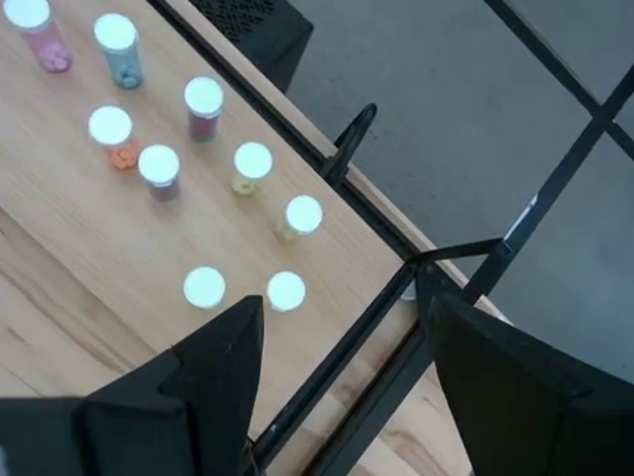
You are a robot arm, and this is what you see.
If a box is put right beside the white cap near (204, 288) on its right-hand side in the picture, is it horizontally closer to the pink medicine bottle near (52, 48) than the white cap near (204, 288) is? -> no
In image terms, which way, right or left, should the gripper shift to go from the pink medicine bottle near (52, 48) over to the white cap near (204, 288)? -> right
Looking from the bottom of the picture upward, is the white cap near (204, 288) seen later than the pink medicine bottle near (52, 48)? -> no
